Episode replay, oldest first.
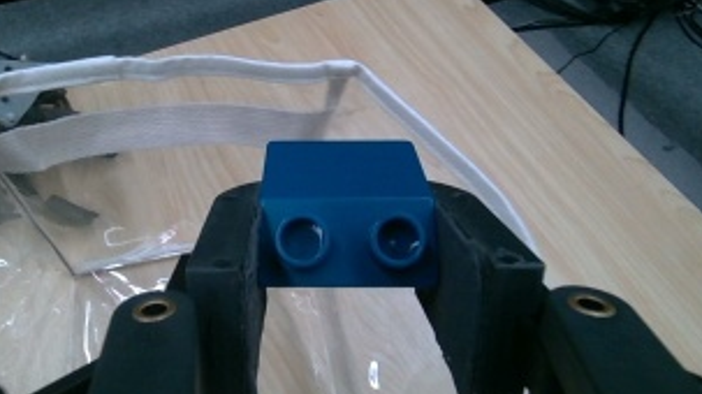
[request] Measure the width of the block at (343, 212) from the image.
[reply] About 1.3 inches
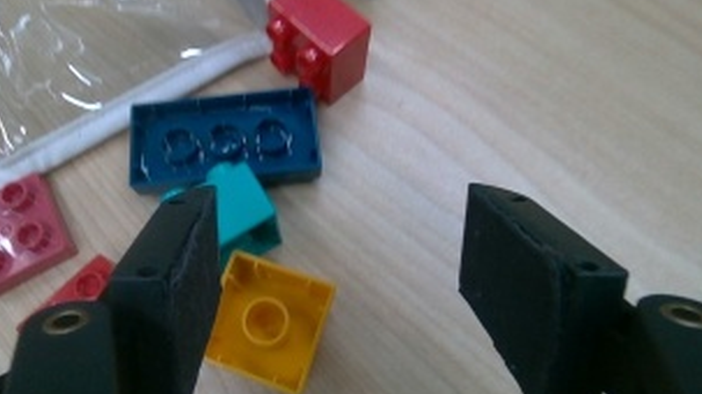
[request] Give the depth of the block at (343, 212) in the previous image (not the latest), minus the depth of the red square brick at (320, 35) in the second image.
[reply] -2.9 inches
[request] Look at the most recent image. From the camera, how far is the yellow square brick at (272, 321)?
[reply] About 5.6 inches
